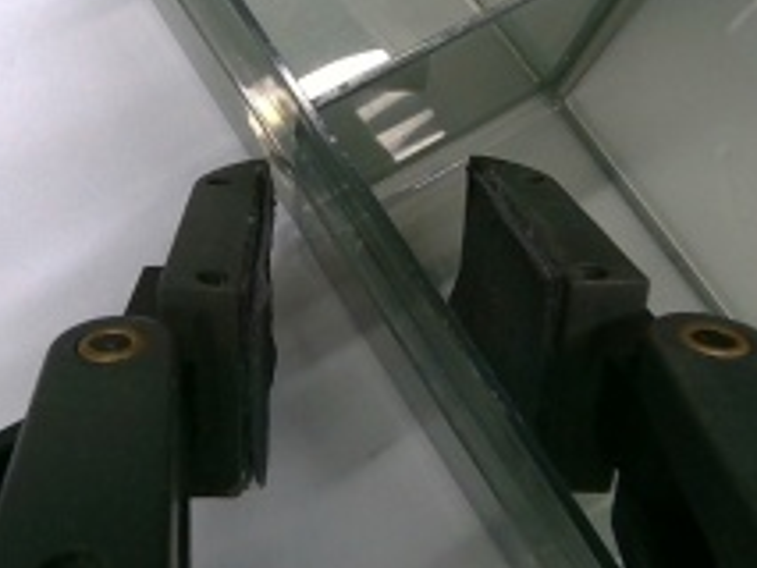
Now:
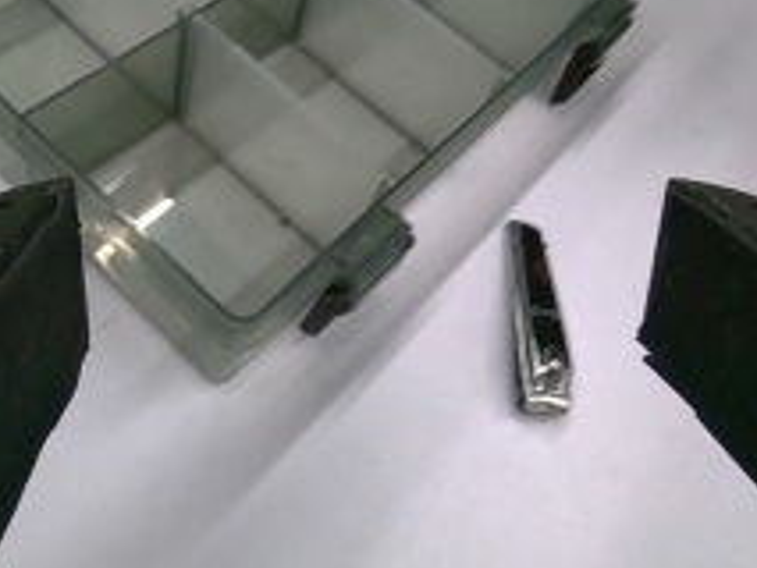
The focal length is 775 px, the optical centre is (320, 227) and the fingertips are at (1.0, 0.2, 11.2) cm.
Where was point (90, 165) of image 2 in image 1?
[391, 165]
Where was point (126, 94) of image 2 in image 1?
[494, 56]
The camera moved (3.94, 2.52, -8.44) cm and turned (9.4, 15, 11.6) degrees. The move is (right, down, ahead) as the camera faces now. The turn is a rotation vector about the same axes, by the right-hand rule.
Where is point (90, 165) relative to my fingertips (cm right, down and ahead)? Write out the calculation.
Match in image 1: (391, 165)
Lens distortion: small
Corrected for the turn = (391, 165) rotated by (-9.4, -15, -11.6) degrees = (186, 300)
Parallax in y = 300 - 165 = 135 px
Pixels from centre = 300 - 227 = 73 px
Depth = (focal length * move down - pixels from centre * move ahead) / parallax = (775 * 2.52 - 73 * (-8.44)) / 135 = (1953 - (-616.12)) / 135 = 2569.12 / 135 = 19.0 cm
Right of the camera = (x - centre x) * depth / focal length = (90 - 320) * 19.0 / 775 = -5.6 cm
Down from the camera = (y - centre y) * depth / focal length = (165 - 227) * 19.0 / 775 = -1.5 cm
From the fingertips = (right, down, depth) - fingertips = (-5.6, -1.5, 19.0) - (1.0, 0.2, 11.2) = (-6.6, -1.7, 7.8) cm
If I closed now, would that point be between the fingertips? no
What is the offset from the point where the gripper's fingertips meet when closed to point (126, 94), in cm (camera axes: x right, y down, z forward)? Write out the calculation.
Match in image 1: (494, 56)
Lens distortion: small
Corrected for the turn = (494, 56) rotated by (-9.4, -15, -11.6) degrees = (264, 178)
Parallax in x = 264 - 126 = 138 px
Pixels from centre = 264 - 320 = -56 px
Depth = (focal length * move right - pixels from centre * move ahead) / parallax = (775 * 3.94 - (-56) * (-8.44)) / 138 = (3053.5 - 472.64) / 138 = 2580.86 / 138 = 18.7 cm
Right of the camera = (x - centre x) * depth / focal length = (126 - 320) * 18.7 / 775 = -4.7 cm
Down from the camera = (y - centre y) * depth / focal length = (94 - 227) * 18.7 / 775 = -3.2 cm
From the fingertips = (right, down, depth) - fingertips = (-4.7, -3.2, 18.7) - (1.0, 0.2, 11.2) = (-5.7, -3.4, 7.5) cm
If I closed now, would that point be between the fingertips? no
